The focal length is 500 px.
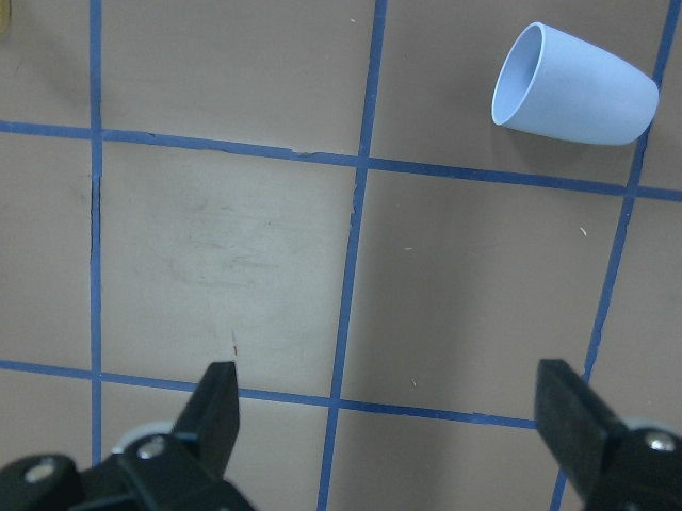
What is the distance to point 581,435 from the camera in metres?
0.116

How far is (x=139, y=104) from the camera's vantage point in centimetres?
43.7

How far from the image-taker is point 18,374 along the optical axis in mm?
498

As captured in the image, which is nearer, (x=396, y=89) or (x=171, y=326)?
(x=396, y=89)

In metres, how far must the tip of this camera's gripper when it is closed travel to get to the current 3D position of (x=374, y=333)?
0.321

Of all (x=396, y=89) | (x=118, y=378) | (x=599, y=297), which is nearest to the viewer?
(x=396, y=89)

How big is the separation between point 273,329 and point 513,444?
266 millimetres

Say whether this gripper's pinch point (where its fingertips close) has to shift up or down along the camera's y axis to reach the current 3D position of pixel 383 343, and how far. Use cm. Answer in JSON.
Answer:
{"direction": "down", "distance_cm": 4.8}

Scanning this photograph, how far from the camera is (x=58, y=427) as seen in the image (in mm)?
510

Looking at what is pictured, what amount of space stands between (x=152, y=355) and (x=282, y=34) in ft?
1.061

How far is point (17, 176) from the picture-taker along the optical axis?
0.453 meters

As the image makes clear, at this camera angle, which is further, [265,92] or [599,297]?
[599,297]

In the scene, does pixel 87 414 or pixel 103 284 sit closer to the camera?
pixel 103 284

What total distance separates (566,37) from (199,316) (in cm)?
39.1

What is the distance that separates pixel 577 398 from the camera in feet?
0.393

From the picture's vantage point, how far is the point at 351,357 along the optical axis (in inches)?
19.03

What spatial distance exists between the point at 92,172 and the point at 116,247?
0.071 meters

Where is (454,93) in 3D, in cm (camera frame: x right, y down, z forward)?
(9.0, -13.8, 42.8)

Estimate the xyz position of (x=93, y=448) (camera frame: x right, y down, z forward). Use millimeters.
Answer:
(-265, 202, 514)

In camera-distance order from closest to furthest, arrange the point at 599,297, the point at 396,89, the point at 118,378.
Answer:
the point at 396,89, the point at 599,297, the point at 118,378

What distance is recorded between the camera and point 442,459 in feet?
1.657

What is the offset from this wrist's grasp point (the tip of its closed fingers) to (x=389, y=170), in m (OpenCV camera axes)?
(0.024, -0.112, 0.284)

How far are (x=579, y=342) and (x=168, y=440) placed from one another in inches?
17.78

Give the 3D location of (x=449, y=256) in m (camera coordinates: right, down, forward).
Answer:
(0.091, 0.002, 0.459)

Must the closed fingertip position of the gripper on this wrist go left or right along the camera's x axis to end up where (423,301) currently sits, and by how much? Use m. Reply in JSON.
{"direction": "right", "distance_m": 0.058}

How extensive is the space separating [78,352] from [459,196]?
15.66 inches

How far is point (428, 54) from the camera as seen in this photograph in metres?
0.422
